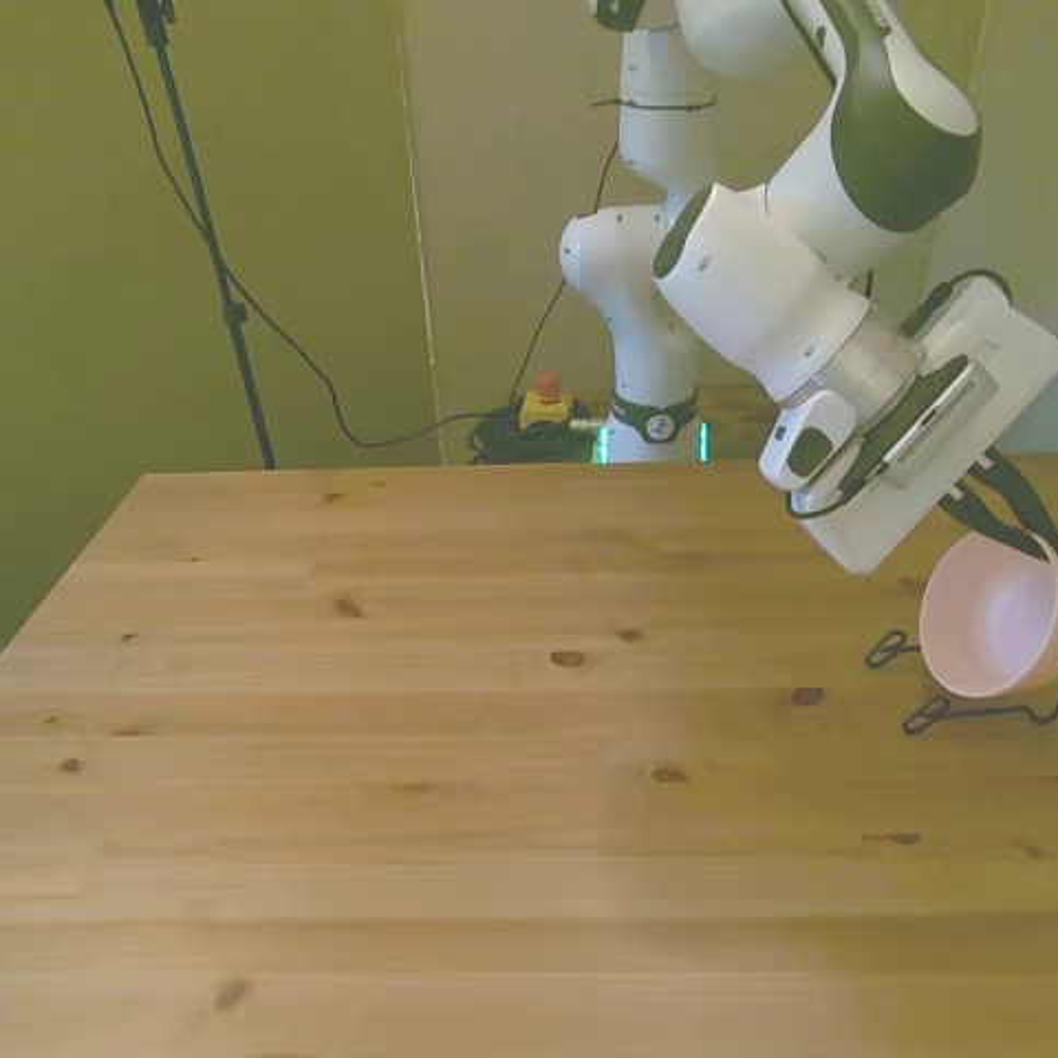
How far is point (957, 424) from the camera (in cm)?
57.0
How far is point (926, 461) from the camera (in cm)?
57.5
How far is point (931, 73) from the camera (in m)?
0.52
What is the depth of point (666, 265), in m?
0.56
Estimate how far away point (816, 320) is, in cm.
54.4
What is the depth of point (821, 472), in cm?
57.4
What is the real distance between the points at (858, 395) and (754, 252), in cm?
11.1
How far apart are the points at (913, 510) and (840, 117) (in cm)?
25.2
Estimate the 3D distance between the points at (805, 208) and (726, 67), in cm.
21.4
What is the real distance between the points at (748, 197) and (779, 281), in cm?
9.2
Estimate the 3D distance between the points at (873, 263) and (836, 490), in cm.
15.6
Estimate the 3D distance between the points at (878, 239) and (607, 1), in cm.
42.4
